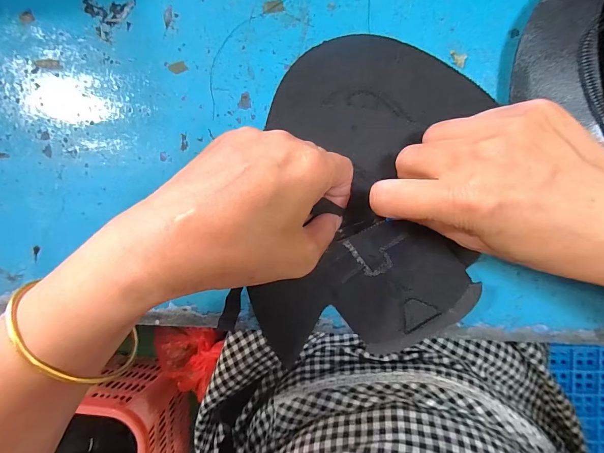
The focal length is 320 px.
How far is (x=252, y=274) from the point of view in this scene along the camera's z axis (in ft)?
0.478

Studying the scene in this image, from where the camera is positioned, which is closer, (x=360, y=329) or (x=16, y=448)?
(x=16, y=448)

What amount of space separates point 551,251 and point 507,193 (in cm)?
3.5

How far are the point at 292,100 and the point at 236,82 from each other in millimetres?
43

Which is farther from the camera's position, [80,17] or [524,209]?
[80,17]

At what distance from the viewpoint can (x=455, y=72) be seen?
21.2cm

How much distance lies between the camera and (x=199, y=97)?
231 mm

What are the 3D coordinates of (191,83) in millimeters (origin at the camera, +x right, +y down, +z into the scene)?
(-78, -102, 231)

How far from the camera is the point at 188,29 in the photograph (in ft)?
0.747

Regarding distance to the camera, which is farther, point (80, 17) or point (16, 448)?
point (80, 17)

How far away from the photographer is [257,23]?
22.4cm

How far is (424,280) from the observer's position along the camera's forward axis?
0.215 meters

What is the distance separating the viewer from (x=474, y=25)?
212mm

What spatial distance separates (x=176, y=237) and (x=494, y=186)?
0.137 meters

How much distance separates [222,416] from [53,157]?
11.81 inches

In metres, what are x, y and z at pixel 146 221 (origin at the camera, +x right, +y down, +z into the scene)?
(-0.064, -0.002, 0.132)

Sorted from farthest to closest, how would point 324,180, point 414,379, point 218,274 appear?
point 414,379
point 324,180
point 218,274

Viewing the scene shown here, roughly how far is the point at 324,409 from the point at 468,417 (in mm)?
122

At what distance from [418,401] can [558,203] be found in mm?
211

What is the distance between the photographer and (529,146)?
0.469 ft

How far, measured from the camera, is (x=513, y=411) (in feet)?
0.965

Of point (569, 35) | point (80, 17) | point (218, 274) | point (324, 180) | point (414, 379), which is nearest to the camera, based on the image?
point (218, 274)

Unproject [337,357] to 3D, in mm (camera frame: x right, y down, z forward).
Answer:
(38, 140, 346)
